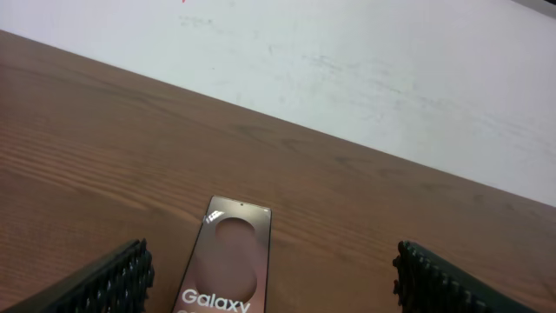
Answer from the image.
Say the move that gets the fingers lined up with the phone at x=227, y=270. (in cm)
Answer:
5.1 left; 14.6 down
How far must I push the gripper forward so the fingertips line up with the phone at x=227, y=270, in cm? Digits only.
Answer:
12.5
